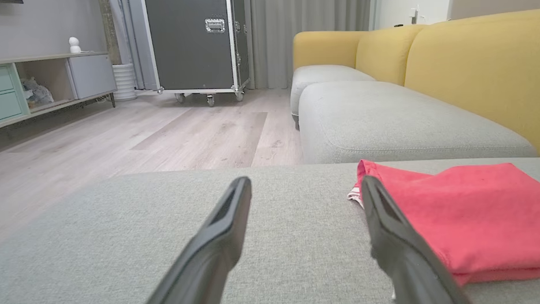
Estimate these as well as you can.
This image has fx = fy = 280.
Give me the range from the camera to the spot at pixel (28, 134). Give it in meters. Approximately 2.025 meters.
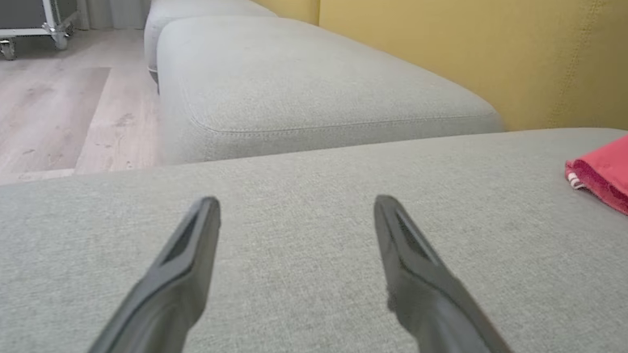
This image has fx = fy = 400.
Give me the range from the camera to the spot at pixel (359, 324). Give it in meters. Approximately 0.185 meters.
